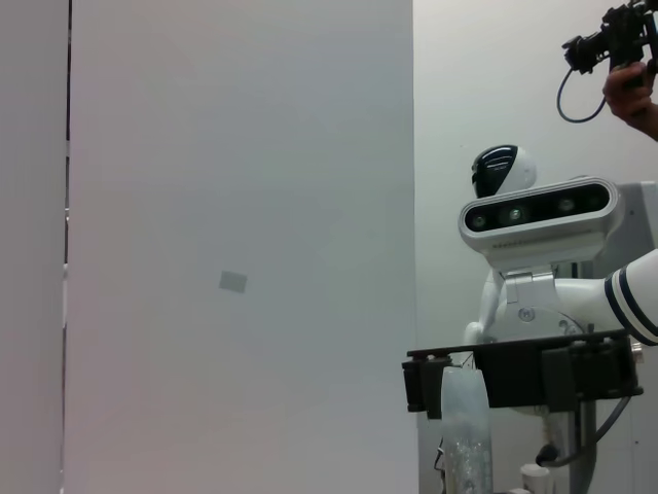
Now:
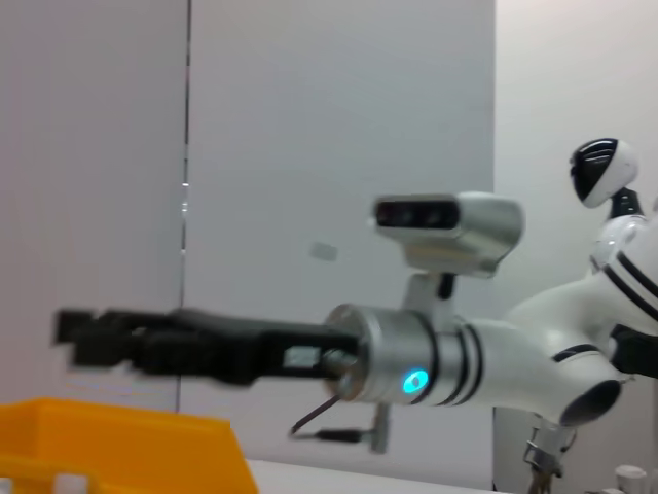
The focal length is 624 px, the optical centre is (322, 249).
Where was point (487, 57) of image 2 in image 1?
[405, 67]
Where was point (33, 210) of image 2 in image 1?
out of view
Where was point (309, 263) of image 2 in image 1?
[217, 295]
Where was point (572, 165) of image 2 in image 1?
[474, 171]
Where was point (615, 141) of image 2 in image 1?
[514, 148]
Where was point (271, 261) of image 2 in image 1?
[173, 294]
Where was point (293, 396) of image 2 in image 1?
[201, 447]
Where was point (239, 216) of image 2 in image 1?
[132, 242]
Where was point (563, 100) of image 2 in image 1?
[462, 106]
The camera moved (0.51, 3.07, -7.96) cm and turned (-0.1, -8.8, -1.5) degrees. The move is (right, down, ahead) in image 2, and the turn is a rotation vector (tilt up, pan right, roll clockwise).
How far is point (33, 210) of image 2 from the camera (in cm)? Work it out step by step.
Same point in image 1: out of view, so can't triangulate
Depth: about 60.5 cm
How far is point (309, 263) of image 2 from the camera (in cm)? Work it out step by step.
Same point in image 1: (217, 295)
Lens distortion: small
Corrected for the turn = (217, 295) rotated by (0.1, 8.8, 1.5) degrees = (313, 292)
Disparity in y = 292 - 263 = 29 px
Pixels from centre = 292 - 249 = 43 px
Depth = (focal length * move down - pixels from centre * move ahead) / disparity = (624 * 3.07 - 43 * (-7.96)) / 29 = (1915.68 - (-342.28)) / 29 = 2257.96 / 29 = 77.9 cm
